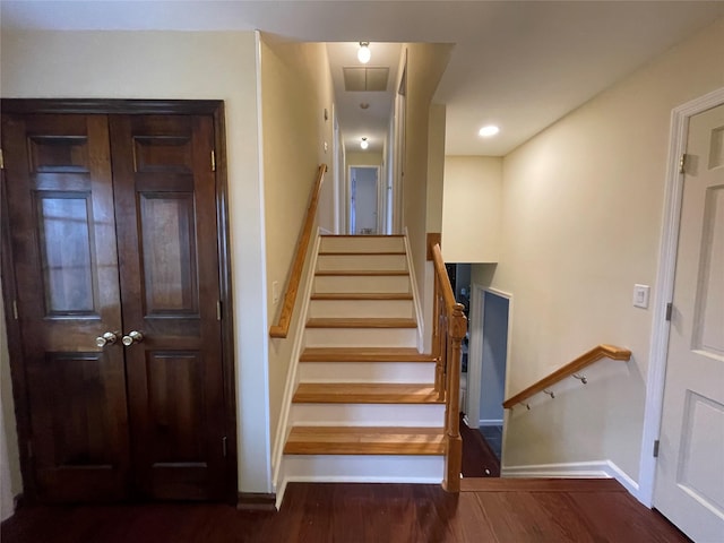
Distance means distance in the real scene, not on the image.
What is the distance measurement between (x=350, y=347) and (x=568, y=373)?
1.56m

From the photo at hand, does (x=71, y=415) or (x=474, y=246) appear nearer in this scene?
(x=71, y=415)

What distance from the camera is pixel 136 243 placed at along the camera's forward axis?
1500 mm

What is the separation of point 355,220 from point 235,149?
24.0 ft

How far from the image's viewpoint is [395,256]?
3.17m

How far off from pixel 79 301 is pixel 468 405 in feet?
15.1

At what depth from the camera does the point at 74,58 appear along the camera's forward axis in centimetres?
142

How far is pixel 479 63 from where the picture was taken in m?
1.70

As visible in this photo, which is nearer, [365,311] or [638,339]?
[638,339]

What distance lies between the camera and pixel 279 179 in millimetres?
1792

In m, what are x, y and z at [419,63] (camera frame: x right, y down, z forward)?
(0.46, -1.67, 2.61)

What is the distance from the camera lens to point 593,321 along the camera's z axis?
2205mm

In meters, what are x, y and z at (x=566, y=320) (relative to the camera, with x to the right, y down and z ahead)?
(1.59, 0.38, 2.53)

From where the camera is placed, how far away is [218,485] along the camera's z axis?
162 centimetres

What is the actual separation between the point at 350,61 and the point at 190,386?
13.2 feet

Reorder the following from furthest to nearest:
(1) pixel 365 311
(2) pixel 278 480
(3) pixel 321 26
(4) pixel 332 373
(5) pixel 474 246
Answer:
(5) pixel 474 246, (1) pixel 365 311, (4) pixel 332 373, (2) pixel 278 480, (3) pixel 321 26

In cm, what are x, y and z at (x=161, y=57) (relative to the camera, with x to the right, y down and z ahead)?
(-88, -94, 143)

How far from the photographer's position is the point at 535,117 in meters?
2.47

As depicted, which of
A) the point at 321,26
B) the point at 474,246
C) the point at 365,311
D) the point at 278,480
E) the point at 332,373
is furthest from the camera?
the point at 474,246

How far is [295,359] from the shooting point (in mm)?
2143

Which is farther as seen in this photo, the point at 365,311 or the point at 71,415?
the point at 365,311

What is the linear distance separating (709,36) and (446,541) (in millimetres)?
2474

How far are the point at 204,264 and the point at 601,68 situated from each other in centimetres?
230
